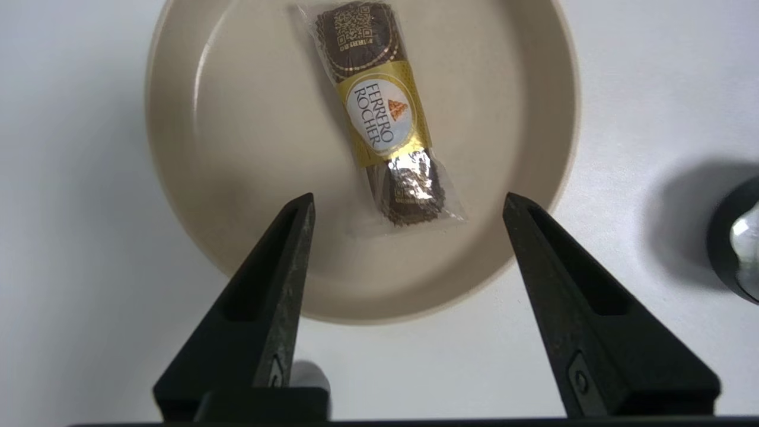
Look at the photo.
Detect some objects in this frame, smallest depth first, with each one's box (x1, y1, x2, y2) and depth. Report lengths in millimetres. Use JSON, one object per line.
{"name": "Ferrero Rocher chocolate pack", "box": [301, 2, 461, 226], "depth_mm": 189}
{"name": "beige round plate", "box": [146, 0, 578, 323], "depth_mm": 226}

